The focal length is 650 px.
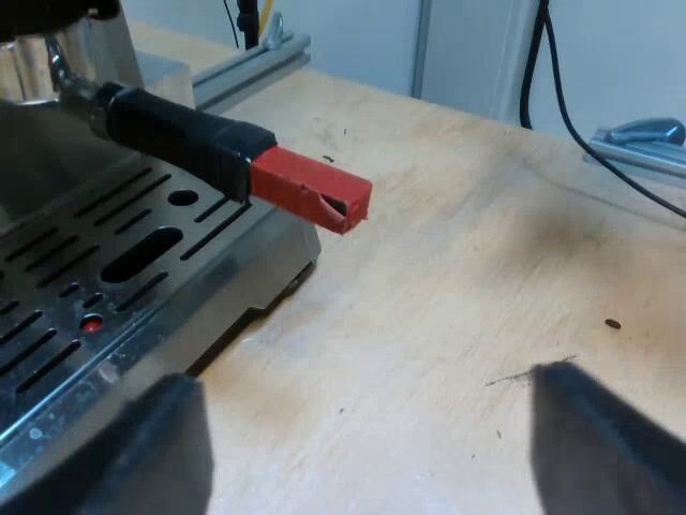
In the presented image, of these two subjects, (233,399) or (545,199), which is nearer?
(233,399)

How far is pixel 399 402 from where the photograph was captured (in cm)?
36.4

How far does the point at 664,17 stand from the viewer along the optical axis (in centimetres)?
108.7

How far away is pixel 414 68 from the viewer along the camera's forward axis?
1.29m

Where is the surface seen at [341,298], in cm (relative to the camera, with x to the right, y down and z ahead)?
(-0.7, 1.7, 43.0)

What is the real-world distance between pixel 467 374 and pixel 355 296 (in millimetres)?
94

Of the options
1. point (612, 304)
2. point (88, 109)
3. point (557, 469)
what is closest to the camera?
point (557, 469)

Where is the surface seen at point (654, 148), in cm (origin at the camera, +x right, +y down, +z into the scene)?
(26.1, -10.8, 56.5)

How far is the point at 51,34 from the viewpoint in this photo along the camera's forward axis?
272 mm

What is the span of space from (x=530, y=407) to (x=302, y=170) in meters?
0.20

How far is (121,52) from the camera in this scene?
408mm

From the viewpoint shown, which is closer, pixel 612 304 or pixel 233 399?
pixel 233 399

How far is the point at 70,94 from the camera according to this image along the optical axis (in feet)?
0.94

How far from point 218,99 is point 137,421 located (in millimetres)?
568

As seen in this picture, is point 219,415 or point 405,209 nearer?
point 219,415

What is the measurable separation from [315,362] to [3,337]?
0.16 meters

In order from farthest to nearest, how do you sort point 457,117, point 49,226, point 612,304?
point 457,117
point 612,304
point 49,226

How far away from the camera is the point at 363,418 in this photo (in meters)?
0.35

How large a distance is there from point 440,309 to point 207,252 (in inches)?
6.13

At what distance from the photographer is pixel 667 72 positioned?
1125mm

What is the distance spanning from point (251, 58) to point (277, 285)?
14.29 inches

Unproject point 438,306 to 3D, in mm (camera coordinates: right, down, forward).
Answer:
(58, 22, 430)

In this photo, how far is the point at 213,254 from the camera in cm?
36.8
